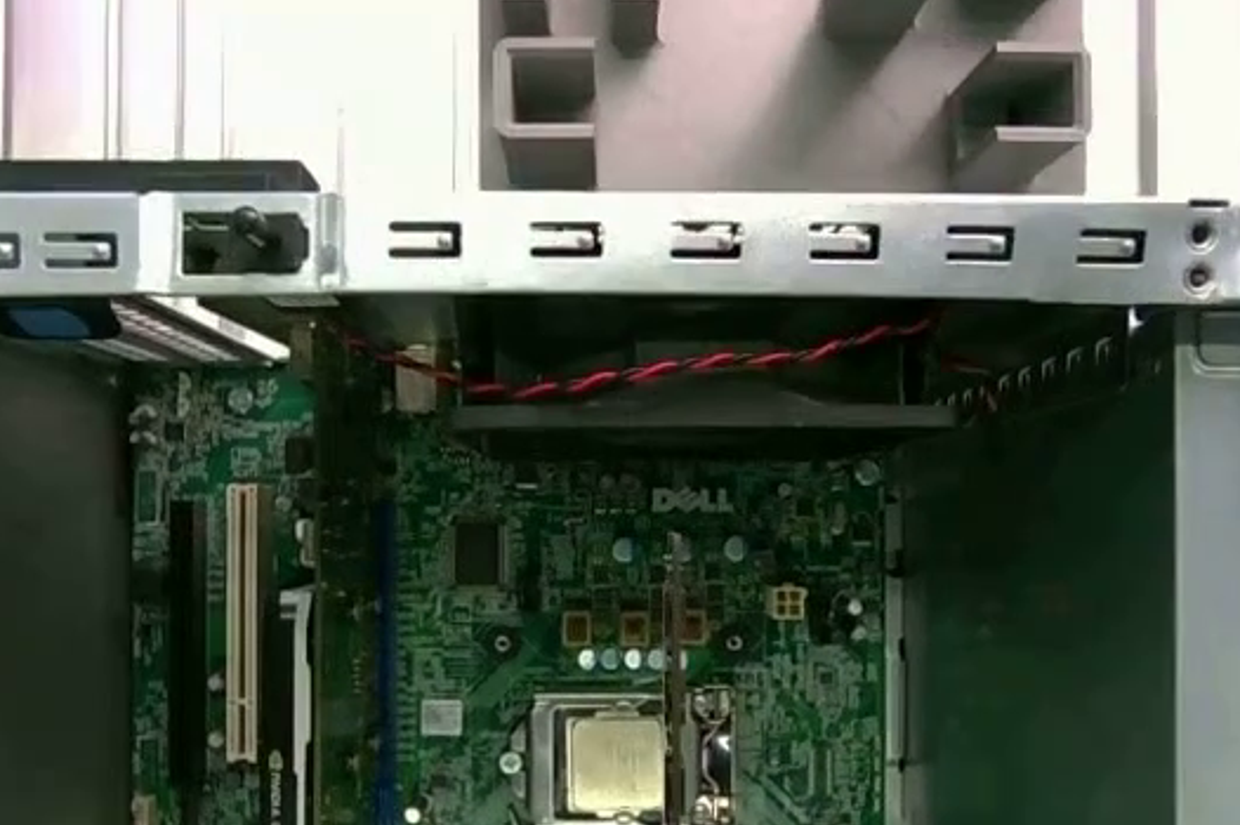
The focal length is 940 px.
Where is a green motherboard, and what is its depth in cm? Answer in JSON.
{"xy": [401, 632], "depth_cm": 30.2}
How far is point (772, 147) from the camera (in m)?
0.32
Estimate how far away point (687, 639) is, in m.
0.30
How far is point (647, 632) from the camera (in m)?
0.30
